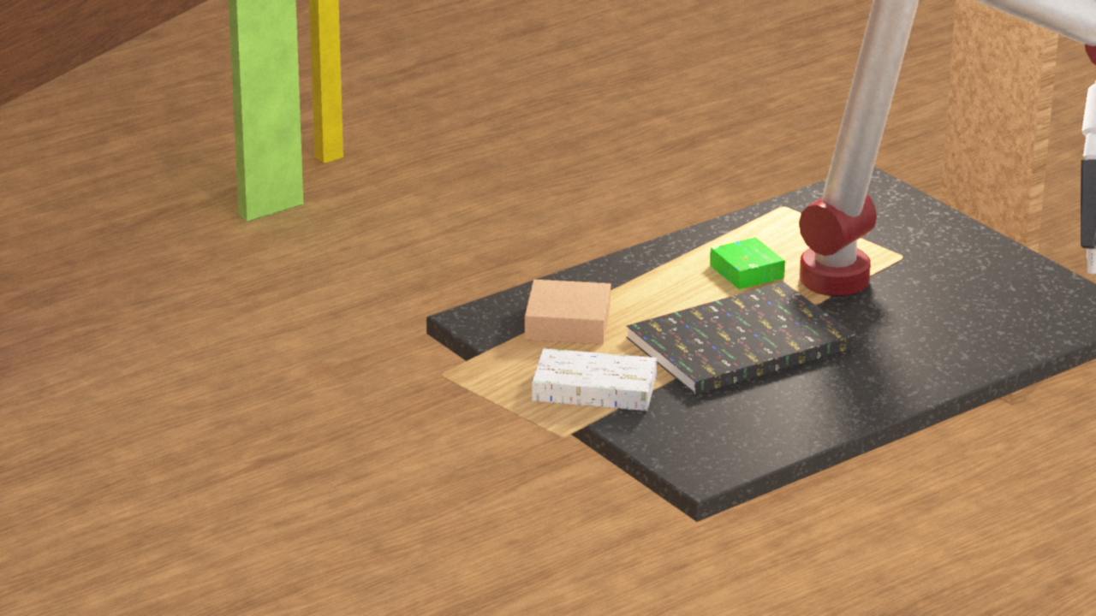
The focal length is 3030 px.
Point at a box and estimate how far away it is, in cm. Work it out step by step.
Location: (568, 311)
Opposite edges: (527, 309), (608, 314)
Size in the image = sqrt((608 - 527)**2 + (314 - 309)**2) = 81 px
Physical size ~ 10.3 cm
Depth = focal length * physical size / size in the image = 3030 * 10.3 / 81 = 385.3 cm
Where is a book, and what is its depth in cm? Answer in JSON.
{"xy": [740, 337], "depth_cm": 382.8}
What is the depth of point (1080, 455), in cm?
510.4
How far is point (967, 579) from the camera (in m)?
4.774
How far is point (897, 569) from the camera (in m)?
4.799
